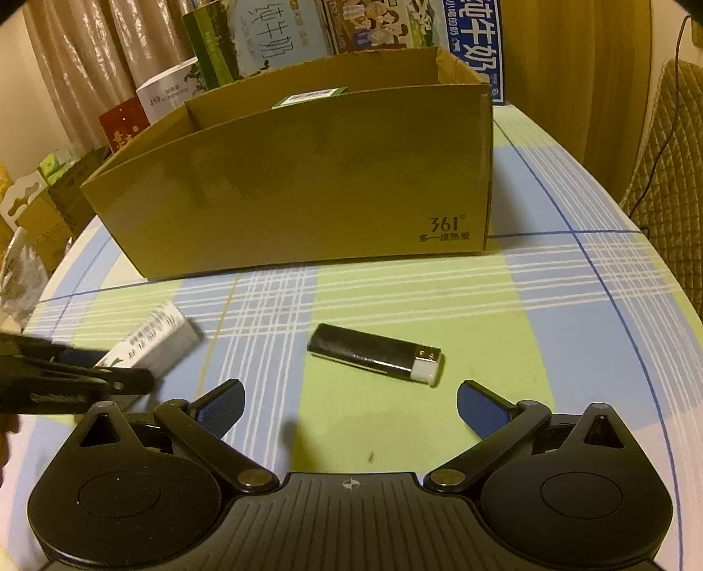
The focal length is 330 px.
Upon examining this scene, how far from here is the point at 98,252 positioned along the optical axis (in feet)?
1.242

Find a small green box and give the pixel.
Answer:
(308, 97)

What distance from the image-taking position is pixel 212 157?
18.7 cm

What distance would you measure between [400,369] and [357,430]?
0.135 ft

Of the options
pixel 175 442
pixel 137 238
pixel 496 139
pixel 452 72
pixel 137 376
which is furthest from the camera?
pixel 496 139

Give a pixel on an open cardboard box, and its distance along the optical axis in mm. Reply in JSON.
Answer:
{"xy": [308, 185], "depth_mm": 202}

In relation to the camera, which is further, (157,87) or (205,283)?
(157,87)

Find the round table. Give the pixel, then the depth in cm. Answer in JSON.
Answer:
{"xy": [571, 308], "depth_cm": 18.8}

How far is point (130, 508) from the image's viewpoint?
0.129 feet

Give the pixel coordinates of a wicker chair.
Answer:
(672, 176)

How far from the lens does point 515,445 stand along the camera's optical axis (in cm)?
6.7

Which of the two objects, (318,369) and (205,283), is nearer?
(318,369)

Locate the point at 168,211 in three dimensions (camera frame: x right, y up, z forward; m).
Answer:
(-0.146, 0.073, 0.225)

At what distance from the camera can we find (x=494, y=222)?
0.256 m

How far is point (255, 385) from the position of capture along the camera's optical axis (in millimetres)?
198

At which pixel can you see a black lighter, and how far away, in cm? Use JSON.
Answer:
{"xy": [374, 354], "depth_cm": 18.8}

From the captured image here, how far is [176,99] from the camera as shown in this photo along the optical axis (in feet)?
1.358

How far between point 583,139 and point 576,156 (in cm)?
4.9

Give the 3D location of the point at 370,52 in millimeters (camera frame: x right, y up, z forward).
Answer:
(20, 274, 280)

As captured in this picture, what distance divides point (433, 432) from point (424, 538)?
12.5cm

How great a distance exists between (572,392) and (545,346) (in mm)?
35

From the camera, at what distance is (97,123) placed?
1.171 meters
